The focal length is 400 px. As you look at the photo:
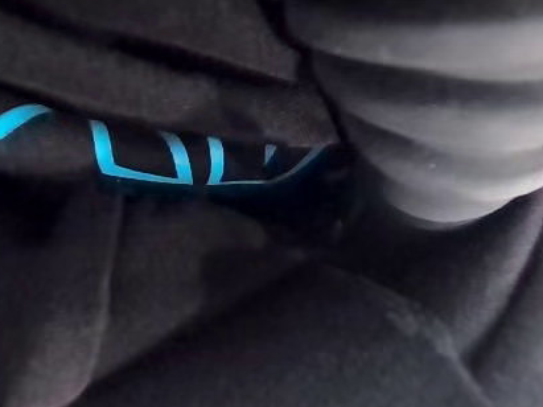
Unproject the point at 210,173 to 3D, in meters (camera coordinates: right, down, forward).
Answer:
(-0.013, -0.006, 0.082)

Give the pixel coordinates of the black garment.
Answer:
(229, 375)

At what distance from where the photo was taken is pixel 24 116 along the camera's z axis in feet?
0.23

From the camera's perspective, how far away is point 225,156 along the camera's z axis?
0.271 ft

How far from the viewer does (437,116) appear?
0.198 feet

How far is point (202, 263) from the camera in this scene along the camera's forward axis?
79 mm

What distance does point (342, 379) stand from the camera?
7.7 centimetres

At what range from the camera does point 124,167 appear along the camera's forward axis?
7.5cm

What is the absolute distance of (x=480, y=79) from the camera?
0.05 m

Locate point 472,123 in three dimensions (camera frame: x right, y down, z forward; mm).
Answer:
(30, -12, 59)

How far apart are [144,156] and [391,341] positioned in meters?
0.06

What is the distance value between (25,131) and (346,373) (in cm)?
7.3

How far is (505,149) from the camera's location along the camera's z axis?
2.44 inches
